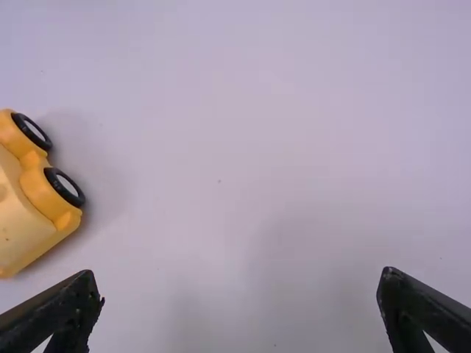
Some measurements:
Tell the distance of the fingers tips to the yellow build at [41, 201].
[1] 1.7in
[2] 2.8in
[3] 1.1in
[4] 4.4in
[4]
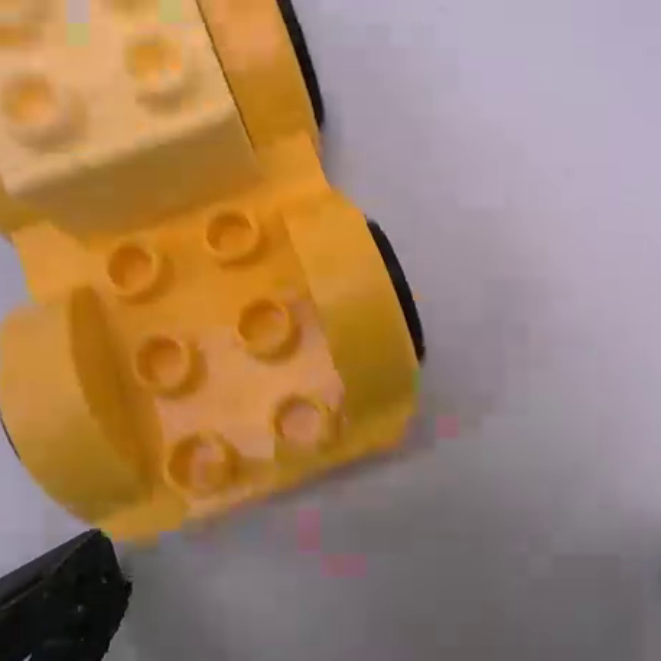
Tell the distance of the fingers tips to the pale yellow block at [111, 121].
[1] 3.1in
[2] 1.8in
[1]
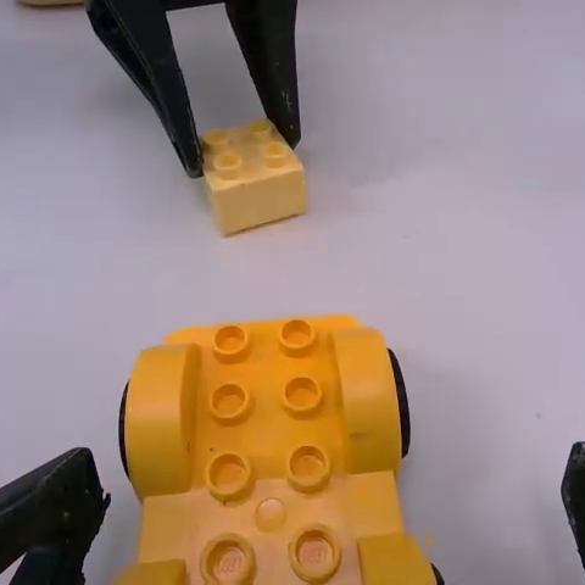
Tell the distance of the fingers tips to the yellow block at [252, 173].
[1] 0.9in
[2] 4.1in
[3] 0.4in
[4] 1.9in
[2]
